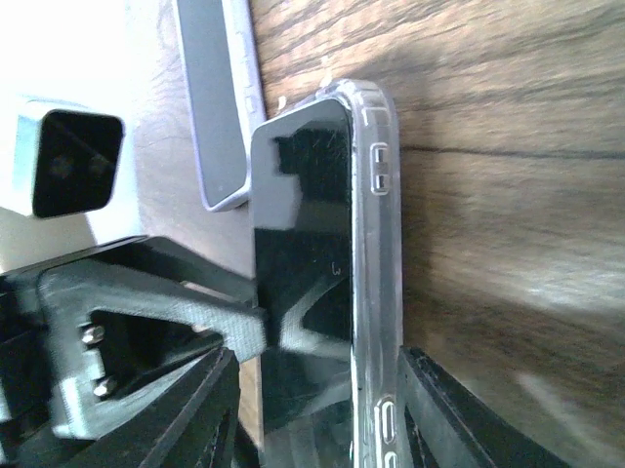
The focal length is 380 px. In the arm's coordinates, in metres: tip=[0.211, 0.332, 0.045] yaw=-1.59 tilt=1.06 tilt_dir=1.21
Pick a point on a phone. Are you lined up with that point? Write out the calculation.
Phone: pixel (219, 117)
Spot straight below the gripper: (339, 364)
Offset right in the image ≈ -0.117 m
Offset up in the image ≈ 0.078 m
Image right, in the arm's axes = (cos(yaw), sin(yaw)) = (cos(-1.59), sin(-1.59)) = (-0.019, -1.000)
Image up, in the arm's axes = (-sin(yaw), cos(yaw)) = (1.000, -0.019)
Move = offset right * image right + offset up * image up = -0.117 * (-0.019, -1.000) + 0.078 * (1.000, -0.019) = (0.080, 0.116) m
Target = tip + move = (0.211, 0.332) + (0.080, 0.116) = (0.291, 0.448) m
Distance to move = sqrt(0.080^2 + 0.116^2) = 0.141 m
Lined up (within 0.02 m)? 0.141 >= 0.02, so no
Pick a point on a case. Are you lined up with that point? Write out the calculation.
Case: pixel (375, 244)
Spot straight below the gripper: (339, 364)
Offset right in the image ≈ 0.008 m
Offset up in the image ≈ 0.032 m
Image right, in the arm's axes = (cos(yaw), sin(yaw)) = (cos(-1.59), sin(-1.59)) = (-0.019, -1.000)
Image up, in the arm's axes = (-sin(yaw), cos(yaw)) = (1.000, -0.019)
Move = offset right * image right + offset up * image up = 0.008 * (-0.019, -1.000) + 0.032 * (1.000, -0.019) = (0.032, -0.009) m
Target = tip + move = (0.211, 0.332) + (0.032, -0.009) = (0.243, 0.323) m
Distance to move = sqrt(0.032^2 + (-0.009)^2) = 0.033 m
Lined up (within 0.02 m)? 0.033 >= 0.02, so no
